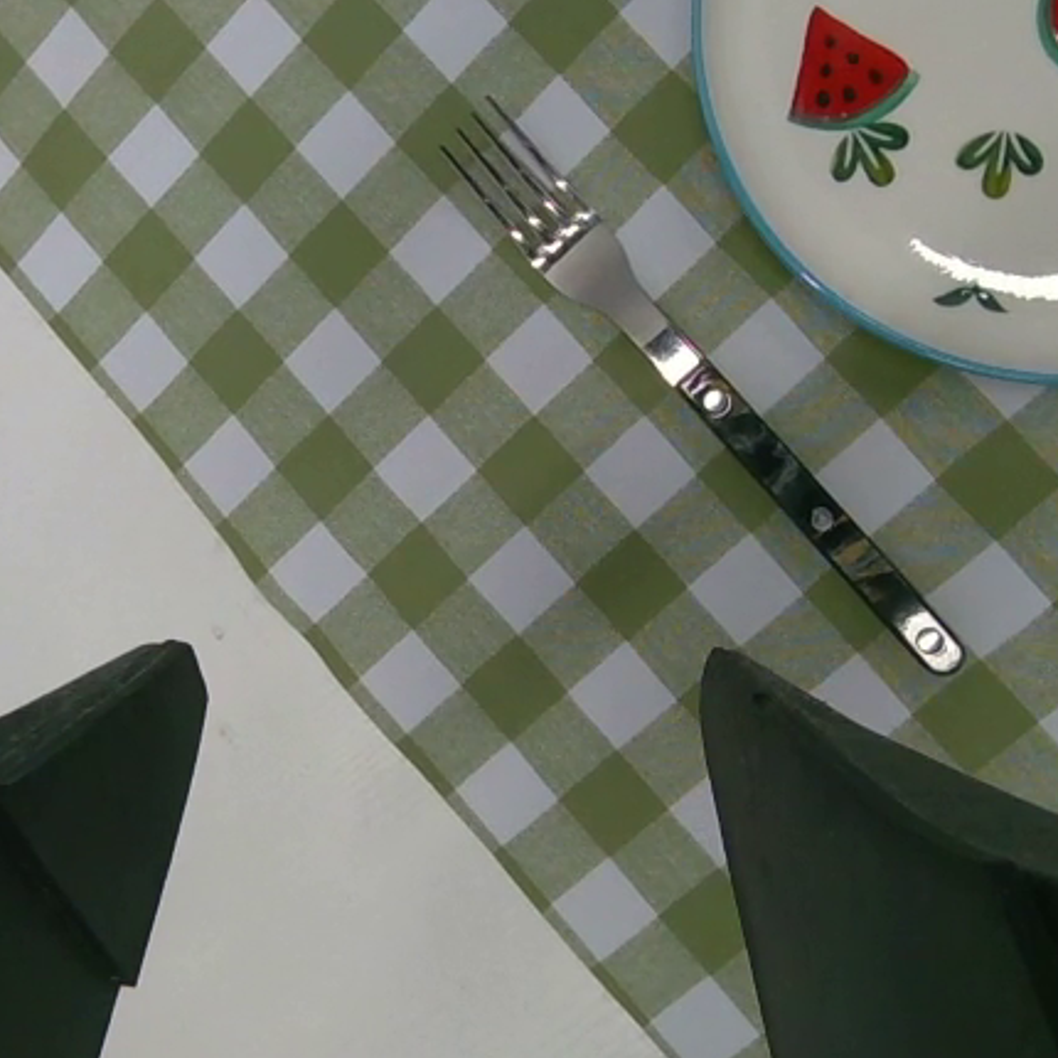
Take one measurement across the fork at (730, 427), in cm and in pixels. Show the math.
Actual span ~ 22.0 cm
Edges: (465, 128), (949, 673)
Apparent span = sqrt((949 - 465)**2 + (673 - 128)**2) = 729 px
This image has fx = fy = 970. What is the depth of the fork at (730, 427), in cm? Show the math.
Depth = focal length * actual span / apparent span = 970 * 22.0 / 729 = 29.3 cm
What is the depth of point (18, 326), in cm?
34.0
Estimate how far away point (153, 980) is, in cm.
34.4
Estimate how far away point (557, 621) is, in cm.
30.5
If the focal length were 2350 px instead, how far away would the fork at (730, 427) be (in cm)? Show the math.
Depth = focal length * actual span / apparent span = 2350 * 22.0 / 729 = 70.9 cm
